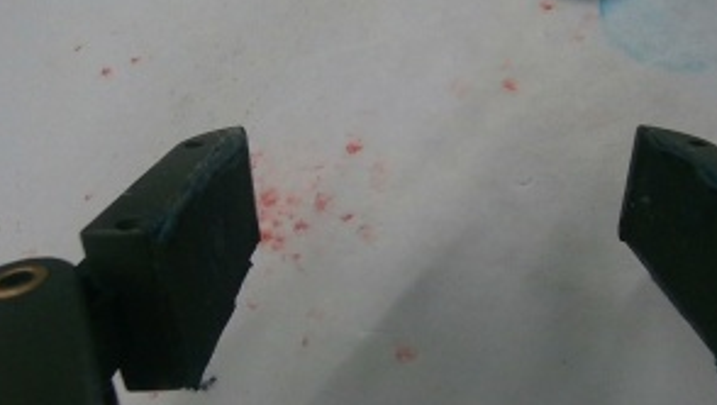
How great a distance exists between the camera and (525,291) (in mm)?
114

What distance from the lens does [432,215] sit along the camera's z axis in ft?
0.43

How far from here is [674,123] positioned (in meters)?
0.12

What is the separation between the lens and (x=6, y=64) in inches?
8.88

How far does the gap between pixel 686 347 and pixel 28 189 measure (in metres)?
0.20

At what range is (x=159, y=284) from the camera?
7.8cm

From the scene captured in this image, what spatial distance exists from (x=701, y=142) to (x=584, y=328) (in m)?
0.04

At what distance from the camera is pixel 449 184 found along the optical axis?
132mm

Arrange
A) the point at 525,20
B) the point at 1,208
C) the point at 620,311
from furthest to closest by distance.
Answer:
the point at 1,208 > the point at 525,20 > the point at 620,311

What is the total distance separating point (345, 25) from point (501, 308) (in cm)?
10.3

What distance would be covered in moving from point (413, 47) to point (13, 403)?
129 millimetres

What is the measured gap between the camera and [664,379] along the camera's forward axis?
0.318 ft

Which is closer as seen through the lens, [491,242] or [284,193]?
[491,242]

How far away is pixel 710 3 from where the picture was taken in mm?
128

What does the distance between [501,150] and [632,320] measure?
0.05 metres

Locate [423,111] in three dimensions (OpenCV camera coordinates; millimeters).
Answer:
(18, -25, 144)

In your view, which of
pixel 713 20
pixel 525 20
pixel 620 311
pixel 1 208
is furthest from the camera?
pixel 1 208

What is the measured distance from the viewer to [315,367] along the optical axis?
123 millimetres

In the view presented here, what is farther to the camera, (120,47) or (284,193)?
(120,47)

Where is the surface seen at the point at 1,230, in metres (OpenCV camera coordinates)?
(-0.114, 0.009, 0.181)

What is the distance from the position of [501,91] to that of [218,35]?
0.10m

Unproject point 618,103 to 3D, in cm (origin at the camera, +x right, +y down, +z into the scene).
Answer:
(6.4, -2.5, 12.5)

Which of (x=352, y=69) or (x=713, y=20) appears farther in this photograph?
(x=352, y=69)
